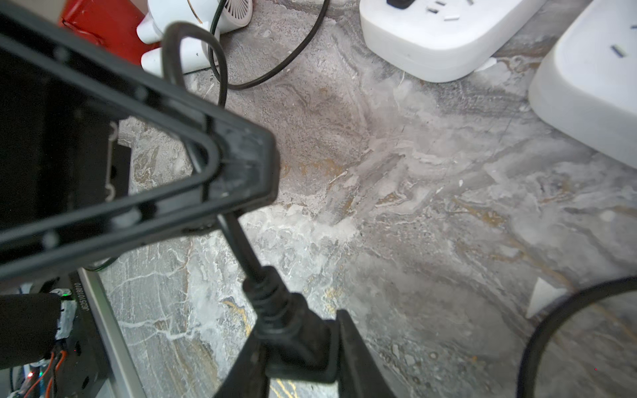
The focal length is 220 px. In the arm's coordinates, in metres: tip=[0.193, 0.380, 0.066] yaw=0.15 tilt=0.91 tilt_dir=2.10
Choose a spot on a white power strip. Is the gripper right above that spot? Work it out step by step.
White power strip: pixel (439, 37)
Where the gripper would land: (307, 323)
Error right in the picture ≈ 0.076 m
Error up in the picture ≈ 0.144 m
Picture right, in the arm's axes = (cos(yaw), sin(yaw)) = (cos(0.15), sin(0.15)) = (0.989, 0.149)
Picture up, in the arm's axes = (-sin(yaw), cos(yaw)) = (-0.149, 0.989)
Move = error right × picture right + error up × picture up = 0.076 × (0.989, 0.149) + 0.144 × (-0.149, 0.989) = (0.054, 0.154) m
Target = tip + move = (0.193, 0.380) + (0.054, 0.154) = (0.247, 0.534) m
Length of the move = √(0.054² + 0.154²) = 0.163 m
Lined up (within 0.02 m)? 0.163 ≥ 0.02, so no
